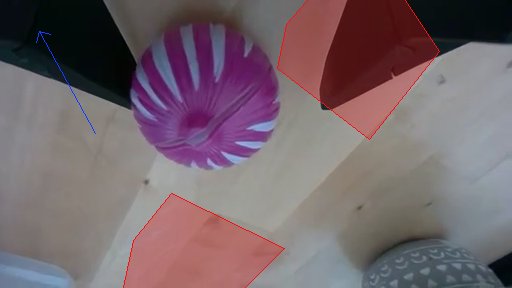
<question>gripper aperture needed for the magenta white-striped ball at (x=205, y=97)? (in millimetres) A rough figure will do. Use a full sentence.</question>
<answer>From the image, the width of the magenta white-striped ball at (x=205, y=97) is estimated at 50 mm.</answer>
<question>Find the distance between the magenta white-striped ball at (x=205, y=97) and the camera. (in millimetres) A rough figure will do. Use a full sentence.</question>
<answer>In this image, the depth of the magenta white-striped ball at (x=205, y=97) is roughly 80 mm.</answer>
